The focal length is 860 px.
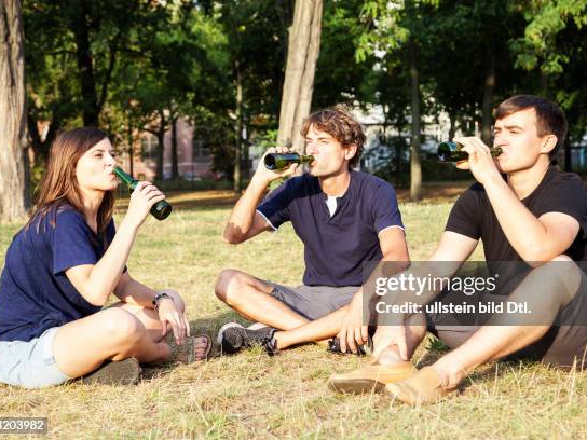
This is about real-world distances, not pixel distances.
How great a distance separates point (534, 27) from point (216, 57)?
18129mm

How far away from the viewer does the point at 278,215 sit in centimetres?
551

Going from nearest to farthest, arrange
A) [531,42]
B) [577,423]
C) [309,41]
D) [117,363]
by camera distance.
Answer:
[577,423], [117,363], [309,41], [531,42]

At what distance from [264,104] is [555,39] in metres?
13.8

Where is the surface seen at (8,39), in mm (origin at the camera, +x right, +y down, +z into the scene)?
(-5018, -3178, 15214)

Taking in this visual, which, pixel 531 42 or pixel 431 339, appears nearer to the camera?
pixel 431 339

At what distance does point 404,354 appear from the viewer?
13.8ft

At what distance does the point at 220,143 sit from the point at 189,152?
21954mm

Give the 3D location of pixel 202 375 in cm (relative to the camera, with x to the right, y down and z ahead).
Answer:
(-49, 84, 466)

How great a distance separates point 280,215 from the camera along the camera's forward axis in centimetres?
551

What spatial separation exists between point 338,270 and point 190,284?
3.25 metres

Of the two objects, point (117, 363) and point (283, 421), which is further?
point (117, 363)

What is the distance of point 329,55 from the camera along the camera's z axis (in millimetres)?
31565

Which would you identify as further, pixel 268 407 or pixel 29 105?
pixel 29 105

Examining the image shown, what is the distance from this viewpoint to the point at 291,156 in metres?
5.12

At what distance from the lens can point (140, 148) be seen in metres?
50.4

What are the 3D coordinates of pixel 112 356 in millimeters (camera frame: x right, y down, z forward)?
(-922, 697, 4409)

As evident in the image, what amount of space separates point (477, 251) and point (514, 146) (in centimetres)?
559

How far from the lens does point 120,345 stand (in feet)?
14.2

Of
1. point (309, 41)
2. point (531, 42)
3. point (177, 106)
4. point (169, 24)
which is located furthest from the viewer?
point (177, 106)

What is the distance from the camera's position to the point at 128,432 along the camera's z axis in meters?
3.57

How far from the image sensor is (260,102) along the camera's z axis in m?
35.0

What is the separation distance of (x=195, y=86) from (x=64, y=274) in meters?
30.7
